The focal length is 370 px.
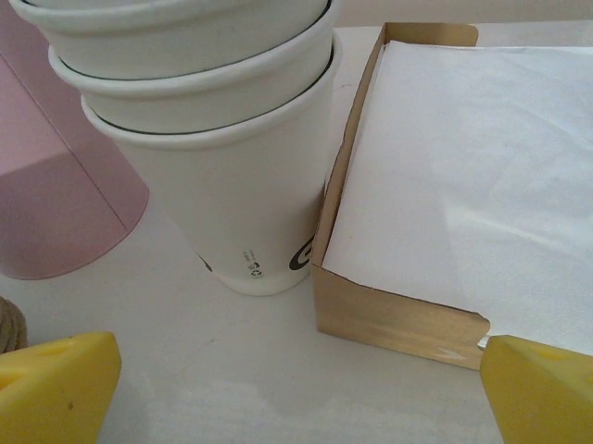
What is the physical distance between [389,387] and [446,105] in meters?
0.15

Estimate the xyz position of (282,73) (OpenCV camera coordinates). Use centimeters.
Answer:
(-0.3, -3.8, 9.3)

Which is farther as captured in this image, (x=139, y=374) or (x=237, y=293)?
(x=237, y=293)

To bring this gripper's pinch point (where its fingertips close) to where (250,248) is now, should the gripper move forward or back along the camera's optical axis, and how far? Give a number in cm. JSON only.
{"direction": "forward", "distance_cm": 5.2}

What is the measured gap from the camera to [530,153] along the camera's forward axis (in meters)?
0.17

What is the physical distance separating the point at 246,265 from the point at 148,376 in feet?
0.23

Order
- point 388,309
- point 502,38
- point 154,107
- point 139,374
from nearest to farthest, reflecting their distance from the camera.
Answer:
point 154,107, point 388,309, point 139,374, point 502,38

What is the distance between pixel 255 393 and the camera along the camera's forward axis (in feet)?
0.51

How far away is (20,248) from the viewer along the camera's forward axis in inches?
7.40

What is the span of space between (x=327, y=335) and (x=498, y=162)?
0.11 metres

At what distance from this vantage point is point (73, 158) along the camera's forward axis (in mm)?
179

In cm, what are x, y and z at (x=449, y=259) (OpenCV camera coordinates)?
(5.8, 1.4, 13.6)

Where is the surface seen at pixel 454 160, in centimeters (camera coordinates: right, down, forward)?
(7.6, -2.9, 17.3)

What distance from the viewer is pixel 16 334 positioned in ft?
0.44

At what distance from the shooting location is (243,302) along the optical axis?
184 millimetres

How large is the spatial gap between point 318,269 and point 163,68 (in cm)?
7.8

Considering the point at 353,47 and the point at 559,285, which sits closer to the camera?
the point at 559,285

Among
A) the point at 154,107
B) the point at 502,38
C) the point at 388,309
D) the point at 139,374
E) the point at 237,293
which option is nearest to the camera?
the point at 154,107

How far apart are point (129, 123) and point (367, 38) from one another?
32.8 cm

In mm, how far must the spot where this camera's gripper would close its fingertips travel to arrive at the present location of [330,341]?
76

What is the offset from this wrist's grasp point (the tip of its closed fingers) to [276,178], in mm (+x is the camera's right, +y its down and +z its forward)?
(-7, -48, 24)

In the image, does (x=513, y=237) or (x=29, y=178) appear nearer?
(x=513, y=237)

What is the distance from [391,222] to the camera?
150mm

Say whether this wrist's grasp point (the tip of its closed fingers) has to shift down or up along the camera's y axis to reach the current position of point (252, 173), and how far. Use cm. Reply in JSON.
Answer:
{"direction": "up", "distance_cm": 4.8}

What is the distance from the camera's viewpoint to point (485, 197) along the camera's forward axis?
0.16 meters

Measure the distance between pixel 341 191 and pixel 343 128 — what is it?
4.45 inches

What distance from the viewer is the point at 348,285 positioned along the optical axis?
0.408 feet
